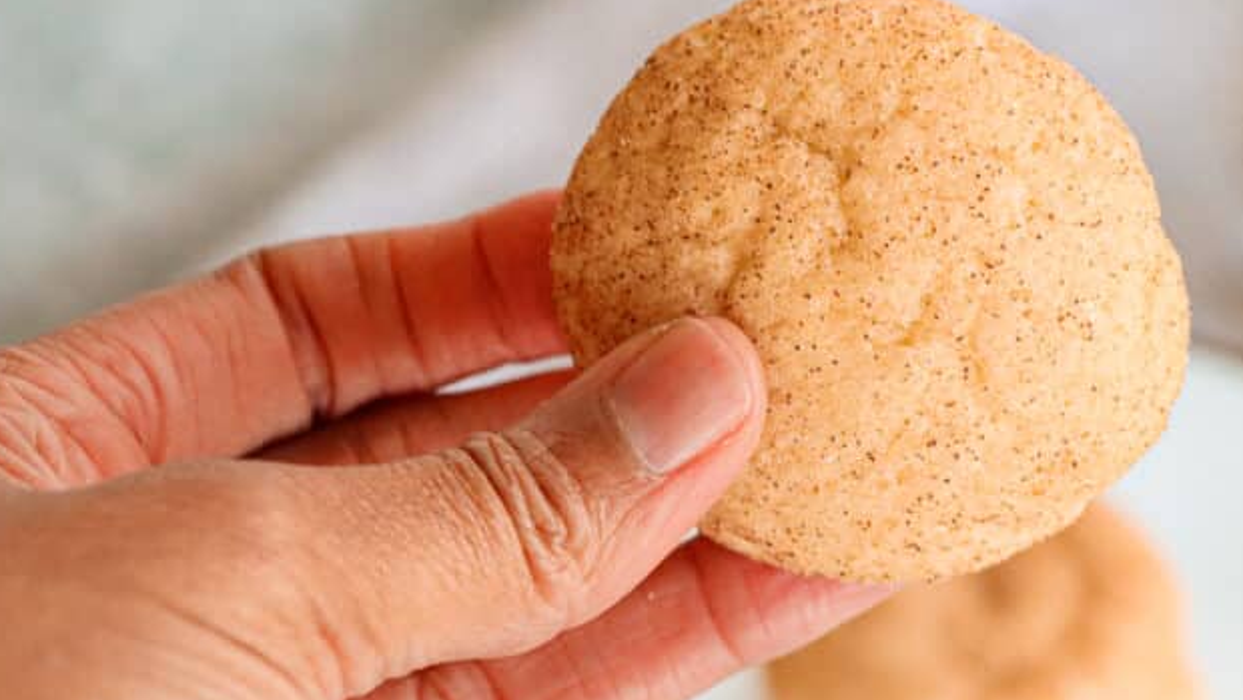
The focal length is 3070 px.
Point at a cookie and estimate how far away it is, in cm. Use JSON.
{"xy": [885, 273], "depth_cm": 30.8}
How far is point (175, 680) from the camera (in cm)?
29.9
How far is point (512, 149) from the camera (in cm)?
50.6
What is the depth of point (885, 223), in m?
0.31
